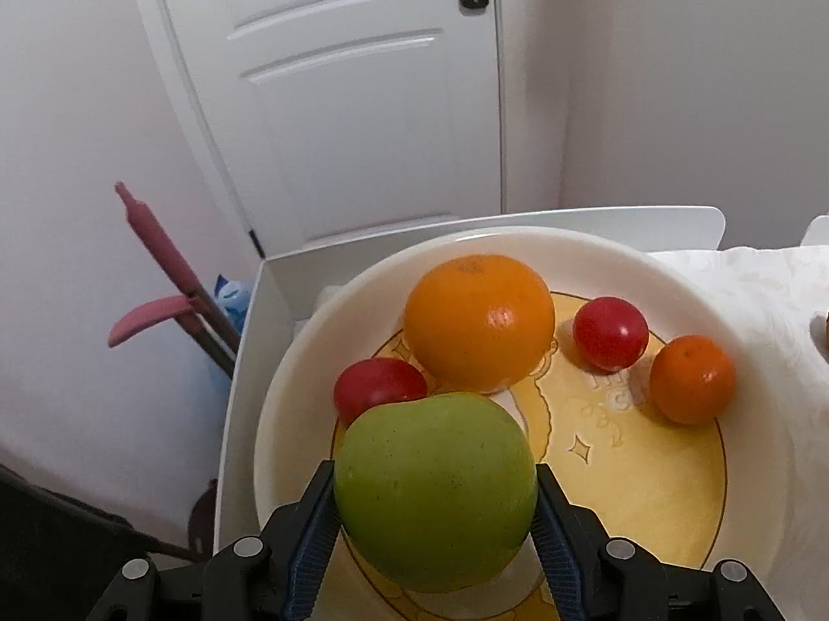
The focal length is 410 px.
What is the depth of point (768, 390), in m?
0.121
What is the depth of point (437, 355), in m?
0.140
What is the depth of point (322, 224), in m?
1.083
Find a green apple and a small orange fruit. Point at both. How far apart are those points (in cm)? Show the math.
Green apple: pixel (433, 479), depth: about 8.7 cm
Small orange fruit: pixel (480, 314), depth: about 13.5 cm
Difference across the image: about 4.5 cm
Depth difference = 13.5 - 8.7 = 4.8 cm
Straight-line distance = sqrt(difference across the image^2 + depth difference^2) = sqrt(4.5^2 + 4.8^2) = 6.6 cm
